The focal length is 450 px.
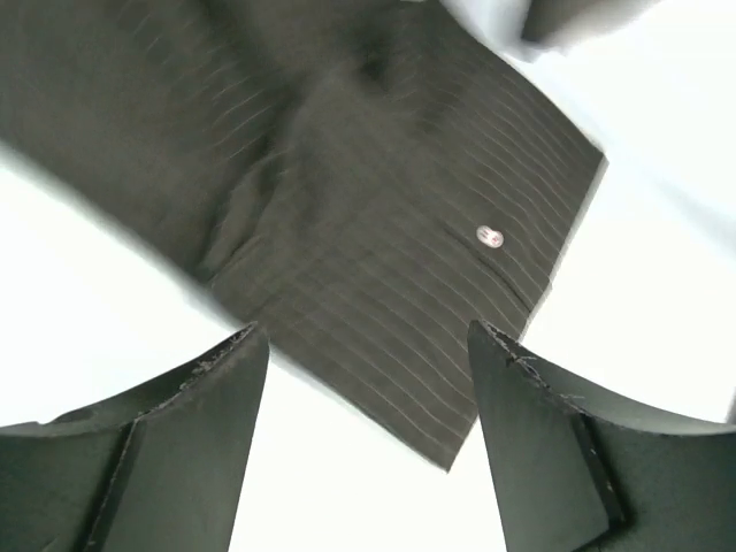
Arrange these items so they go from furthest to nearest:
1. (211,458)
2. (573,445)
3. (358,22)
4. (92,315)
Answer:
1. (358,22)
2. (92,315)
3. (211,458)
4. (573,445)

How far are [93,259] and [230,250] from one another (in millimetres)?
78

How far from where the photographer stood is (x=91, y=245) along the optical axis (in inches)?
10.34

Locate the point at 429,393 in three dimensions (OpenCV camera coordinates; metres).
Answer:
(0.040, 0.076, 0.286)

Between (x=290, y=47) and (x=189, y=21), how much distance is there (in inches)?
2.57

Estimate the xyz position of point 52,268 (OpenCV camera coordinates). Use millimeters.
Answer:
(-182, -5, 254)

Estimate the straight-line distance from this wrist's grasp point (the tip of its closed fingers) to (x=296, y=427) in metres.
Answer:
0.145

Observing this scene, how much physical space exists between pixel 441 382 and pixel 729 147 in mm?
380

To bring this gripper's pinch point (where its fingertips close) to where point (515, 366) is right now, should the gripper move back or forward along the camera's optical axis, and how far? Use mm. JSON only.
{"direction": "back", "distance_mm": 48}

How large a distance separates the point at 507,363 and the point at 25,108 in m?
0.307

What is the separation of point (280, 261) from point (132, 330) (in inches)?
3.72

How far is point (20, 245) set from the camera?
0.253m

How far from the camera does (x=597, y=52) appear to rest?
0.394 meters

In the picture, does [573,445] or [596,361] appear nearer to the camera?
[573,445]

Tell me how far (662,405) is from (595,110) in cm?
25.0

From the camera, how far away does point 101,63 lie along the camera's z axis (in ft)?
0.895

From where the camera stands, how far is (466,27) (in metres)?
0.359

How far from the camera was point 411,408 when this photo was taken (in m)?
0.281

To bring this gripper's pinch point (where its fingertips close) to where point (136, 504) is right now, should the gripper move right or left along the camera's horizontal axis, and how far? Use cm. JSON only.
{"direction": "left", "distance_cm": 3.4}

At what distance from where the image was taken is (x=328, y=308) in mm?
280

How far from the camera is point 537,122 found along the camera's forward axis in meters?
0.353

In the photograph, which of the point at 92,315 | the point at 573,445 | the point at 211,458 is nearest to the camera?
the point at 573,445

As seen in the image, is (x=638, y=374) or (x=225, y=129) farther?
(x=638, y=374)

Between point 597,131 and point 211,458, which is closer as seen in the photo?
point 211,458

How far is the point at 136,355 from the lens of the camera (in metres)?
0.257

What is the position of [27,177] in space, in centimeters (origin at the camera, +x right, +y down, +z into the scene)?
(-20.3, -5.9, 26.2)

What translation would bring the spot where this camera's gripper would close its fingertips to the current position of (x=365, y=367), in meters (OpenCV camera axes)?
(0.000, 0.039, 0.129)
